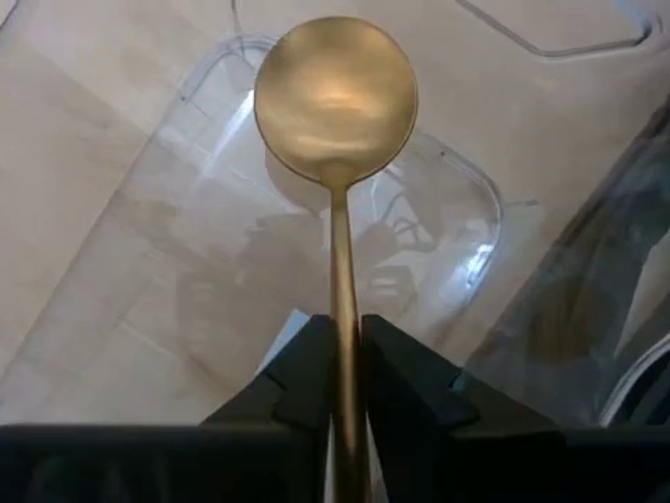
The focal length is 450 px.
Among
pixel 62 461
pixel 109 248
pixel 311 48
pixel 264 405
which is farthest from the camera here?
pixel 109 248

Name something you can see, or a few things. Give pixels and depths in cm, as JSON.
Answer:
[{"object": "gold spoon", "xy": [337, 95], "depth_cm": 12.2}]

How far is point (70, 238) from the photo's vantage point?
0.174 meters

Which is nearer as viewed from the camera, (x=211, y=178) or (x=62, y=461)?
(x=62, y=461)

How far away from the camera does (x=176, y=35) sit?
0.175 meters

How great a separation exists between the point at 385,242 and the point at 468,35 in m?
0.091

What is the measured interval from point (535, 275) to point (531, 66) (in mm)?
86

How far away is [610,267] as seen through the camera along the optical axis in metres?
0.193

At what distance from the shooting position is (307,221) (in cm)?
18.1

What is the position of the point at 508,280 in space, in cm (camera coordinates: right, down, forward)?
(7.1, 1.2, 18.9)

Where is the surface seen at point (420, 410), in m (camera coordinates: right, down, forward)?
(0.013, 0.024, 0.068)

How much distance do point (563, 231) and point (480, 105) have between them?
0.062 m

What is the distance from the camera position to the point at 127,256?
0.578 ft

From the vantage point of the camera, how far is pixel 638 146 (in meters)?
0.196

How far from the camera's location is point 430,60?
186 millimetres

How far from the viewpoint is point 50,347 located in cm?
17.5

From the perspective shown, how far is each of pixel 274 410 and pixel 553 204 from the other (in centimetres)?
17.0

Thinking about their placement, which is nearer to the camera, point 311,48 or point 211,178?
point 311,48
